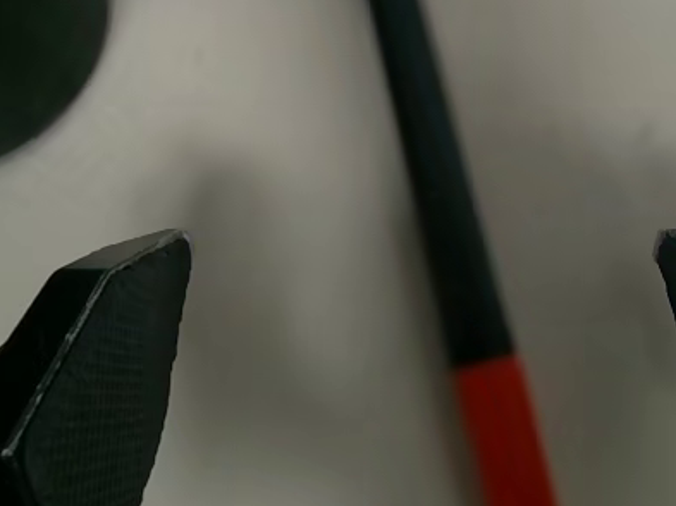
| black-and-red marker position in the image | 434,209 |
| est. distance the surface at 85,374 to the surface at 475,394 | 5.6cm |
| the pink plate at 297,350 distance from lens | can't see any pink plate |
